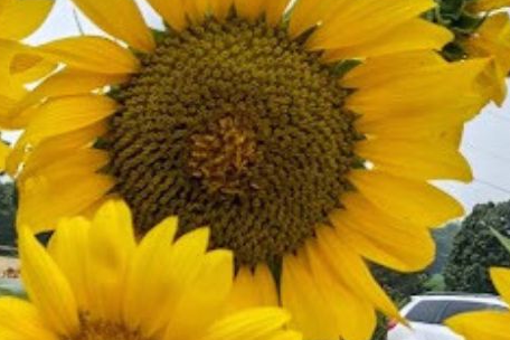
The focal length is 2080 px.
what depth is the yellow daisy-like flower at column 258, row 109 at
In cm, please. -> 91.4 cm
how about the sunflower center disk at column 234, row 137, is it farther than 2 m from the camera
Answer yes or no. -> no
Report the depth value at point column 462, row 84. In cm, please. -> 91.2 cm
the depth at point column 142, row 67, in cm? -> 92.3 cm
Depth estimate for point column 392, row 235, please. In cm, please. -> 93.2 cm
